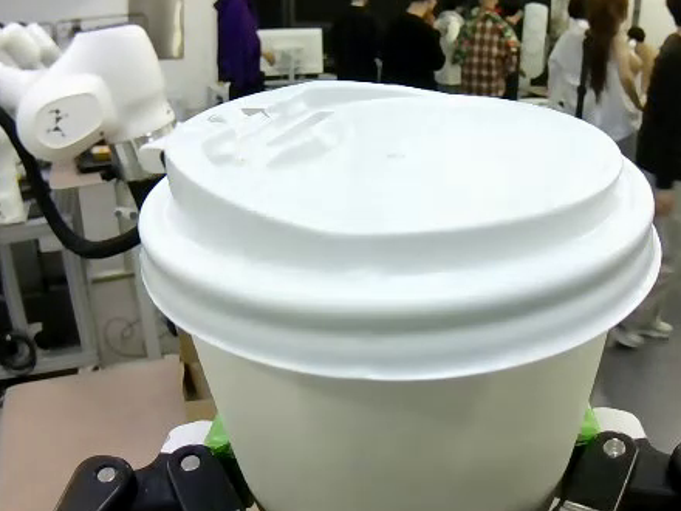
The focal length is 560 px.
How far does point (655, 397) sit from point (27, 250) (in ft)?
9.03

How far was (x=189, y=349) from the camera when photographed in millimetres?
795

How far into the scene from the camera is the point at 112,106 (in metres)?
0.56

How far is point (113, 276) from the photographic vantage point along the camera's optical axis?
117.33 inches

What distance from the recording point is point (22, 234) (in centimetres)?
186.6

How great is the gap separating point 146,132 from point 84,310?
1.66 m

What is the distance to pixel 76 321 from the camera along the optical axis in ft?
6.62

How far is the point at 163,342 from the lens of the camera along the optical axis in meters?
2.37

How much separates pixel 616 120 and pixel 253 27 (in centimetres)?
270.3

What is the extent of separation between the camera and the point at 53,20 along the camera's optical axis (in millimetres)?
5292

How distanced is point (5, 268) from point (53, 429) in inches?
56.12

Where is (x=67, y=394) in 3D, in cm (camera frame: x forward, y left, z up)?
(82.7, 44.5, -22.8)

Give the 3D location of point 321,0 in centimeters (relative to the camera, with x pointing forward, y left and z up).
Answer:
(634.2, 26.2, 307.0)

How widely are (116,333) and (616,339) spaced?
7.781 ft

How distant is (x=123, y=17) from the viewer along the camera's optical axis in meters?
5.60

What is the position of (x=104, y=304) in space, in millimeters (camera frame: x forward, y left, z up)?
(2683, 1195, -256)

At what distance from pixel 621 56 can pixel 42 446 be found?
9.478 feet

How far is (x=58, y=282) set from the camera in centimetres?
216.2
